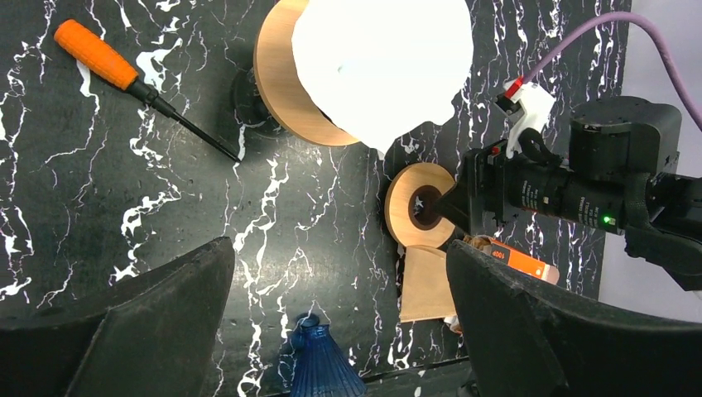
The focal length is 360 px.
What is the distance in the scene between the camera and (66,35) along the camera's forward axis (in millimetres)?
291

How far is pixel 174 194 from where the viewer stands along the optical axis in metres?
0.361

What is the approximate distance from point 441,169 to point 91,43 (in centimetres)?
40.5

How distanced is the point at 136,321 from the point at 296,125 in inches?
8.07

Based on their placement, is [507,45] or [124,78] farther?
[507,45]

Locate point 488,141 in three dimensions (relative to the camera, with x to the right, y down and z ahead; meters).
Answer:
(0.226, -0.095, 0.561)

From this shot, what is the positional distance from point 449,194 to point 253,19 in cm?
30.0

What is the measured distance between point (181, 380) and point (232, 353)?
330 millimetres

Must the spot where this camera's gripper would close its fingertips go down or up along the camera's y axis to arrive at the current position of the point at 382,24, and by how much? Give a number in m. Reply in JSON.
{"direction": "up", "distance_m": 0.112}

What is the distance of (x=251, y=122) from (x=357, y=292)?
25.0cm

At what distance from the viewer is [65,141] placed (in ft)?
1.038

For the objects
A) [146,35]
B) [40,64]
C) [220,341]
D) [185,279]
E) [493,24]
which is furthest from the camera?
[493,24]

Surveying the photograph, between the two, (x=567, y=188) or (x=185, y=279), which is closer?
(x=185, y=279)

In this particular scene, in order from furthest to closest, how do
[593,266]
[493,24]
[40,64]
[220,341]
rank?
1. [593,266]
2. [493,24]
3. [220,341]
4. [40,64]

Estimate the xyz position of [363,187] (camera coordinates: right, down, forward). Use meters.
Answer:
(0.025, -0.019, 0.462)

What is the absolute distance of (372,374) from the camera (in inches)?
19.34

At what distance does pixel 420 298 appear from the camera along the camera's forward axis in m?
0.496

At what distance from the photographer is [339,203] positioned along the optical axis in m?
0.448

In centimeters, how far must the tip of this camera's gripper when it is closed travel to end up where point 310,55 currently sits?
9.8

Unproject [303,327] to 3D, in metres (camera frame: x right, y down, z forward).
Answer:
(-0.050, 0.154, 0.437)

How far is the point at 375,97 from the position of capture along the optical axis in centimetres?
19.4

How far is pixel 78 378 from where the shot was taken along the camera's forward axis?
0.063 meters

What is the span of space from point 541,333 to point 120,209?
369 millimetres

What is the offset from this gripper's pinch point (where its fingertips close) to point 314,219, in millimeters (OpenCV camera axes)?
(-34, 4, 284)

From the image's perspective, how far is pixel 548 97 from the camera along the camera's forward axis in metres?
0.366

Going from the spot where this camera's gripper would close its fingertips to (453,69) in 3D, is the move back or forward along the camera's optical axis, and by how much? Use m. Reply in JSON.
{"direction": "forward", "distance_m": 0.059}

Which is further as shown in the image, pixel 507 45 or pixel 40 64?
pixel 507 45
